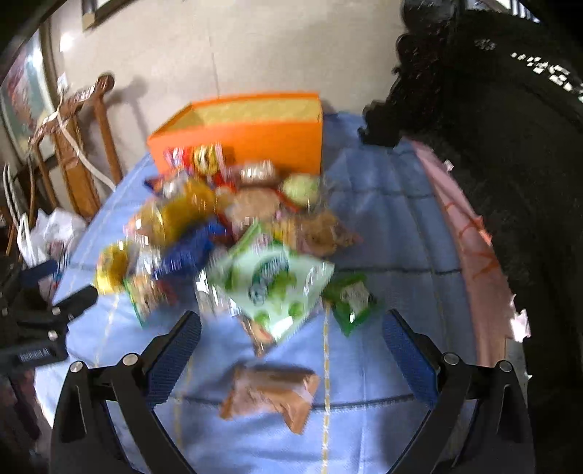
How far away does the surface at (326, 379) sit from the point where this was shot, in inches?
~8 inches
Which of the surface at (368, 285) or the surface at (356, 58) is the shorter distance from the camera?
the surface at (368, 285)
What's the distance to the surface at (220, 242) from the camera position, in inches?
~11 inches
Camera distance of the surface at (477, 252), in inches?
~11 inches
